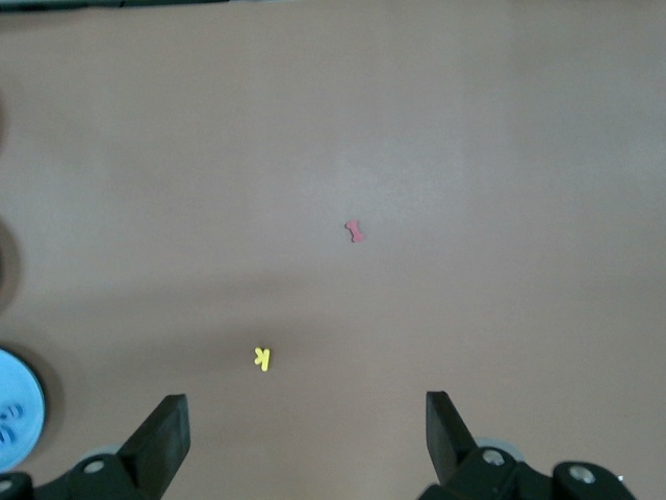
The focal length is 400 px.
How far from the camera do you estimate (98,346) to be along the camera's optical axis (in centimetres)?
61.2

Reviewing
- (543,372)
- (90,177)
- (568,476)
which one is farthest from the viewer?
(543,372)

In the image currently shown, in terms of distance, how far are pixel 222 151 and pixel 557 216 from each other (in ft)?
1.74

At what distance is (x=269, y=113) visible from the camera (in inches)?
23.69

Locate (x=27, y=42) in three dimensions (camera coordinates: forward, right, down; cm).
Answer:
(57.9, -44.6, -30.3)

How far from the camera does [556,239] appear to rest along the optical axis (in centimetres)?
63.6

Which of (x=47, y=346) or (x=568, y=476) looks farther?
(x=47, y=346)

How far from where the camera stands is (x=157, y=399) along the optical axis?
2.038ft

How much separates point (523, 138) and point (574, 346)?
34.5 cm

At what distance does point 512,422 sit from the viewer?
653mm

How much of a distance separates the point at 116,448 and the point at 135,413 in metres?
0.06

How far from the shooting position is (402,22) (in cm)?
60.2

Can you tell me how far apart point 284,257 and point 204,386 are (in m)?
0.24

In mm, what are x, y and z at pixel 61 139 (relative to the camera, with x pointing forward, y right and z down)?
(590, -405, -166)

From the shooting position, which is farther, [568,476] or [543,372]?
[543,372]

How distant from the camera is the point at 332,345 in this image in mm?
631

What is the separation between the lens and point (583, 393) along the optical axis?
655 mm

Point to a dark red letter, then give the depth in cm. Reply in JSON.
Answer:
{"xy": [355, 232], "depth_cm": 61.9}
